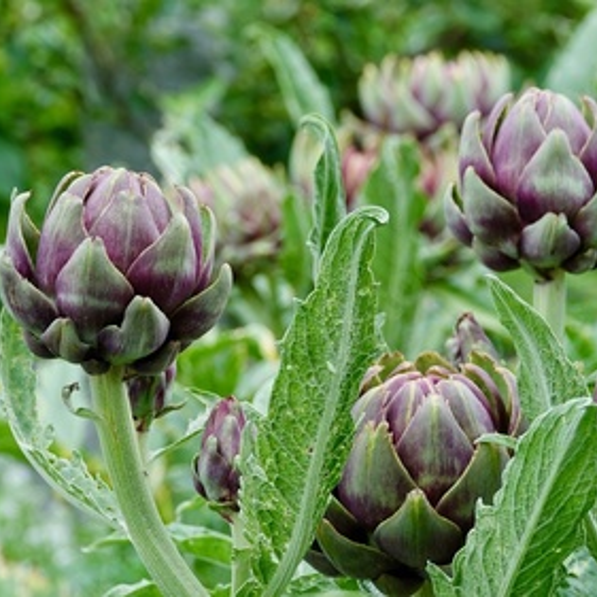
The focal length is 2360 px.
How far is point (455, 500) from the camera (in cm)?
95.0
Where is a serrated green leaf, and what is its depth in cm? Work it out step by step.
Position in the image: (313, 408)
Endpoints: (262, 591), (364, 209)
Apparent size = √((364 − 262)² + (591 − 209)²) = 395 px
True size ≈ 15.9 cm
Depth = focal length × true size / apparent size = 2360 × 15.9 / 395 = 95.0 cm
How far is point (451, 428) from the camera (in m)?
0.949
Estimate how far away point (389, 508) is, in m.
0.950
